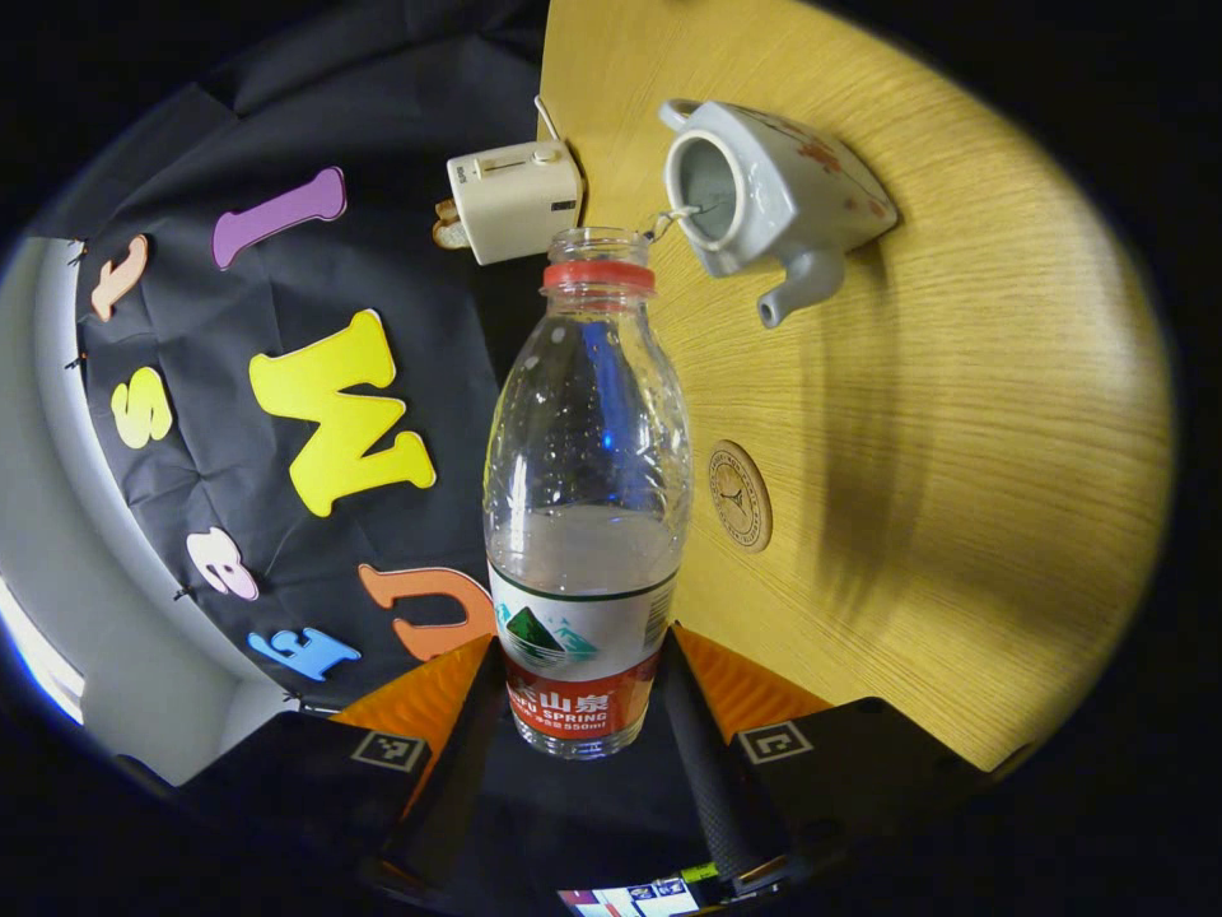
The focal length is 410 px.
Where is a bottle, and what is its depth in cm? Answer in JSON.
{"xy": [589, 462], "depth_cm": 9.4}
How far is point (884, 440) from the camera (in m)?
0.156
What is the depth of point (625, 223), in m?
0.351
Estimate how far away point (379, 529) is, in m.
0.677
